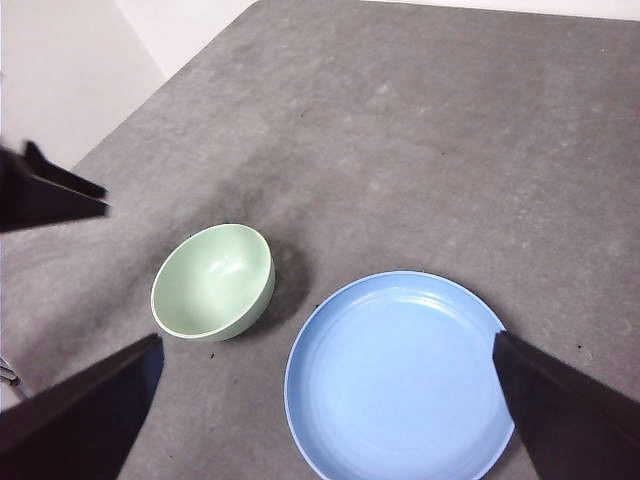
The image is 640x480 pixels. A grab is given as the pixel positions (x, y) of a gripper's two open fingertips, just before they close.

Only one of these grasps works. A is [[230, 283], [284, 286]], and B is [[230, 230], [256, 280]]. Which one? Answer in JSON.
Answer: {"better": "A", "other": "slips"}

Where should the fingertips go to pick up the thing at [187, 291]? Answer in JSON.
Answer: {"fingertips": [[225, 284], [273, 240]]}

